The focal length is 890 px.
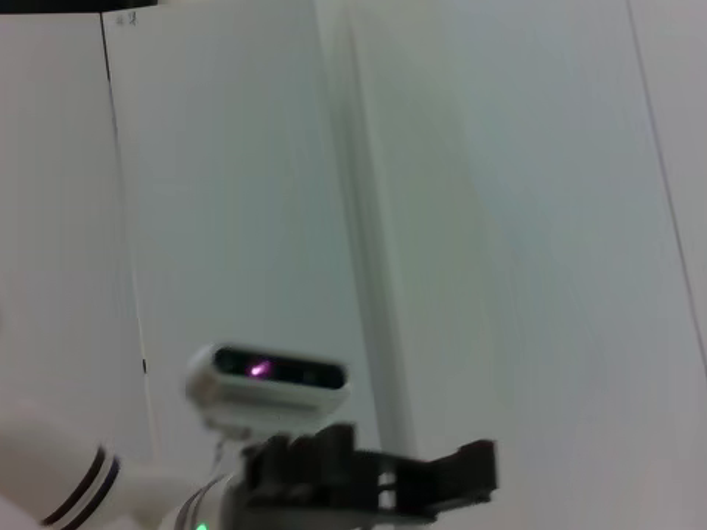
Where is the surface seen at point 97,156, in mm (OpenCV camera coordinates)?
(-387, -165, 1372)

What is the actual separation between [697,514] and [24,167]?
1.065 meters

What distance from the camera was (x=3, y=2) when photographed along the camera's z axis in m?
3.690

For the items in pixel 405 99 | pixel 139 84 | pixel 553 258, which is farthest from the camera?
pixel 139 84

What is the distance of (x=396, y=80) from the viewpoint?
3.805ft

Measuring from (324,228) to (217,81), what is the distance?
29.5cm

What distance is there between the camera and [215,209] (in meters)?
1.344

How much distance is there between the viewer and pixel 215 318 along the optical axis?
129.4 centimetres

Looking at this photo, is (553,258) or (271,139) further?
(271,139)

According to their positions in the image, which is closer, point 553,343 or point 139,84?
point 553,343

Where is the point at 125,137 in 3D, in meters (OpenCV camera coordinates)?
(-0.347, -0.195, 1.377)

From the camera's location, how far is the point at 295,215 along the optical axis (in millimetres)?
1338

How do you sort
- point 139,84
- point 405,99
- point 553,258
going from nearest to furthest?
point 553,258, point 405,99, point 139,84

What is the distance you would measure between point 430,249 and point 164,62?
1.887 feet

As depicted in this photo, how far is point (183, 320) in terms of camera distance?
1.296m

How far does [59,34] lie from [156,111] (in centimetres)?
20.3

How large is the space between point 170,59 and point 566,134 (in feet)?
2.643

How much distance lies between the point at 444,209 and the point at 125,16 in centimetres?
68.5

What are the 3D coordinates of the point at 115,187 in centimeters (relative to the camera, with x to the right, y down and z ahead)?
(-35.8, -11.7, 136.1)

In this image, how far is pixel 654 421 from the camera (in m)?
0.730

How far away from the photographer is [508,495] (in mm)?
985

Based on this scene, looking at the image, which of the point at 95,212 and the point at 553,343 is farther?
the point at 95,212

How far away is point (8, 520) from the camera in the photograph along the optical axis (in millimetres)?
1226
